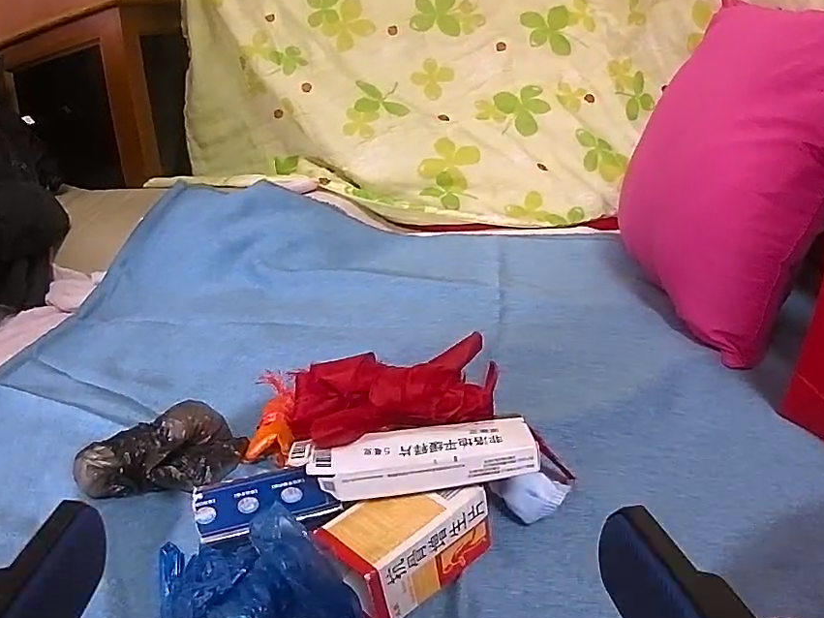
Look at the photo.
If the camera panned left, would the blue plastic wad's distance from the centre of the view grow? no
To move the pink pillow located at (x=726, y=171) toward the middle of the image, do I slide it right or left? left
